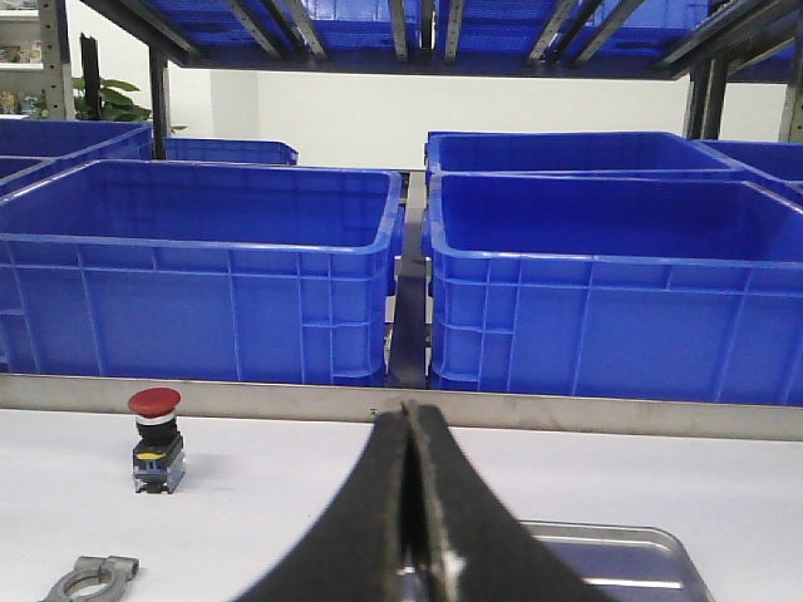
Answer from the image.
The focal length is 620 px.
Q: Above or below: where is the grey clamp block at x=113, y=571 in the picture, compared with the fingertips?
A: Below.
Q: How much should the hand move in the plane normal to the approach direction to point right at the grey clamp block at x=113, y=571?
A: Left: 181mm / down: 230mm.
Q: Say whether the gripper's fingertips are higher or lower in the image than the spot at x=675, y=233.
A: Lower.
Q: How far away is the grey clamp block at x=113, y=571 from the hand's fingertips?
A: About 355mm.
